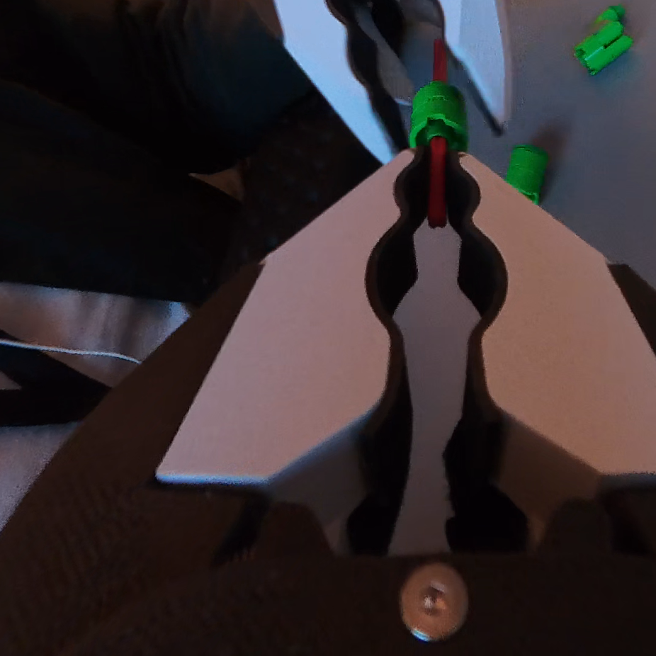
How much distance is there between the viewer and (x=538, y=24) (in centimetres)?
26.2

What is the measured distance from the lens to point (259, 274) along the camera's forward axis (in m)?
0.098

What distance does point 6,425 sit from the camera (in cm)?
27.1

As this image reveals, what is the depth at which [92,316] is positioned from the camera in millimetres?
309

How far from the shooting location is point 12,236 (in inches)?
11.18

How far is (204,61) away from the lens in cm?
35.4

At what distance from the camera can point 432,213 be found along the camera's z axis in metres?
0.129
